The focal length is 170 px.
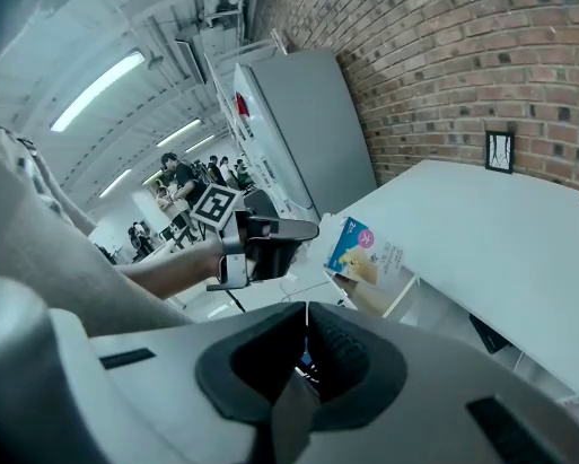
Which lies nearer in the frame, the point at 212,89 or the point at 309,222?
the point at 309,222

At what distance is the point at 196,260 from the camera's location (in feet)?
0.809

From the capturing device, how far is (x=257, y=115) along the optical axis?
804 mm

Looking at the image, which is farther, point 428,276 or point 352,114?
point 352,114

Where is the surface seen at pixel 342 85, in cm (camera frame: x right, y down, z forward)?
(29.4, -86.9, 77.2)

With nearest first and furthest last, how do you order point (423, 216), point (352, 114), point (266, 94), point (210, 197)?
point (210, 197), point (423, 216), point (266, 94), point (352, 114)

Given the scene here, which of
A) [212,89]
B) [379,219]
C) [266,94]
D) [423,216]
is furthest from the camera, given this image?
[212,89]

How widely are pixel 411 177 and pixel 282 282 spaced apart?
1.428 metres

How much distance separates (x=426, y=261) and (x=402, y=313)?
295 millimetres

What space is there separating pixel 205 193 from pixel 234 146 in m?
4.771

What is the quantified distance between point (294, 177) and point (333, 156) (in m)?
0.272

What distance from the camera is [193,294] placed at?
2.285 m

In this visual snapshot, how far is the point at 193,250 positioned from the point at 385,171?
120.6cm

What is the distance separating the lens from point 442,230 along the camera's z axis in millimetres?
346

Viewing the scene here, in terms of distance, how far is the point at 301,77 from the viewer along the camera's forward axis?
2.321 feet

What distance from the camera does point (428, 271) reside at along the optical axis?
29.7 cm

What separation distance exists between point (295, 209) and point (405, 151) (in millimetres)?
885

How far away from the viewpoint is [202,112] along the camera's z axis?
141.79 inches

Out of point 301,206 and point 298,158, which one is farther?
point 301,206

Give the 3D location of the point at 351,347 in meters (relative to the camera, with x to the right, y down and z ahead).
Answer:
(0.028, 0.054, 0.068)

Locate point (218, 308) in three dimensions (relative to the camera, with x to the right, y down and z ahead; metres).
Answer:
(-0.826, 0.882, 1.831)

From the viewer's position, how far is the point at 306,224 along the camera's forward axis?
10.33 inches

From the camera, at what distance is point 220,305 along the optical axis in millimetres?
1855
